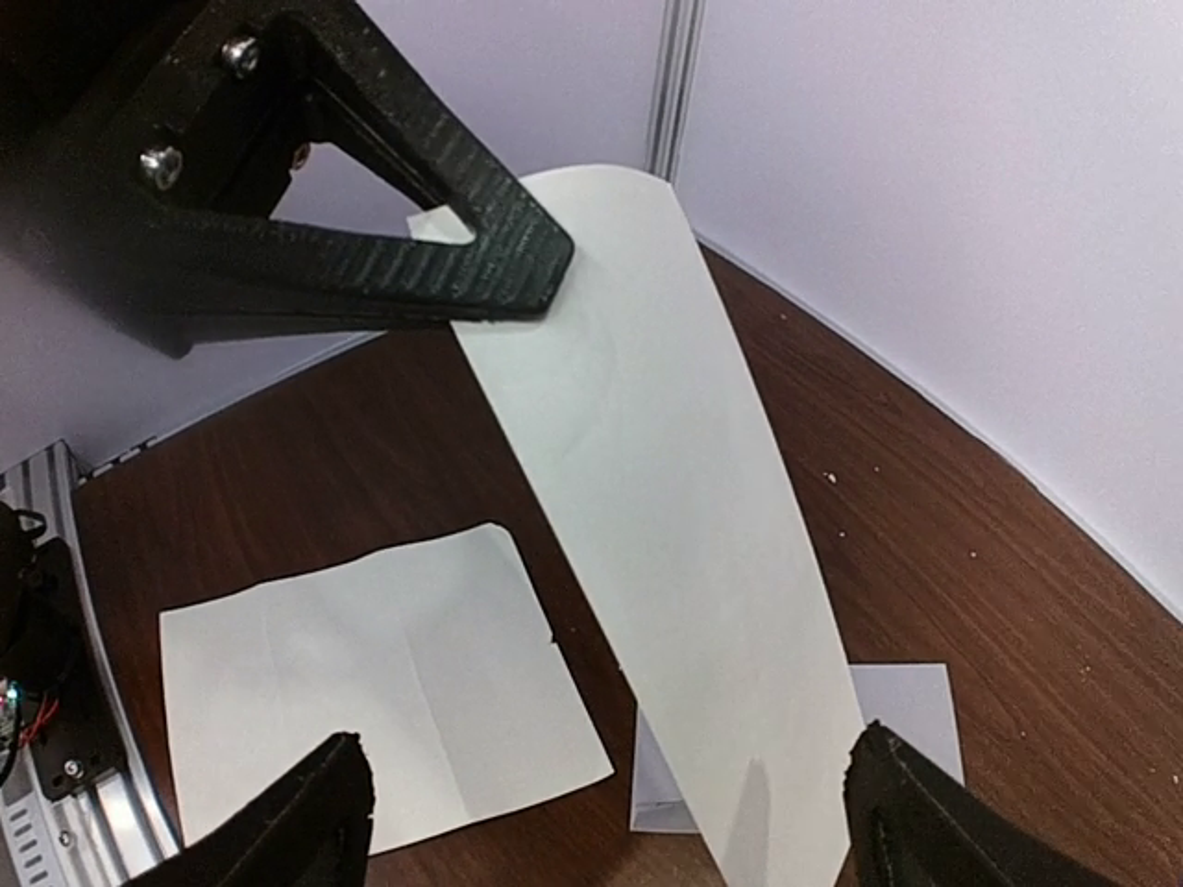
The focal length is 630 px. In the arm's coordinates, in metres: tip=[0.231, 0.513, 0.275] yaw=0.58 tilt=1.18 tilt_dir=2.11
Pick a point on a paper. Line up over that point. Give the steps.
Paper: at (416, 647)
Going straight down, the gripper lands at: (569, 879)
Offset right in the picture ~ -0.095 m
Offset up in the picture ~ 0.134 m
Picture right, in the arm's axes = (cos(yaw), sin(yaw)) = (cos(0.58), sin(0.58)) = (0.836, 0.548)
Picture up, in the arm's axes = (-sin(yaw), cos(yaw)) = (-0.548, 0.836)
Move = offset right * picture right + offset up * picture up = -0.095 * (0.836, 0.548) + 0.134 * (-0.548, 0.836) = (-0.153, 0.060) m
Goal = tip + move = (0.231, 0.513) + (-0.153, 0.060) = (0.078, 0.573) m
Length of the move = sqrt((-0.153)**2 + 0.060**2) = 0.164 m
Already lined up (within 0.02 m)? 0.164 >= 0.02, so no
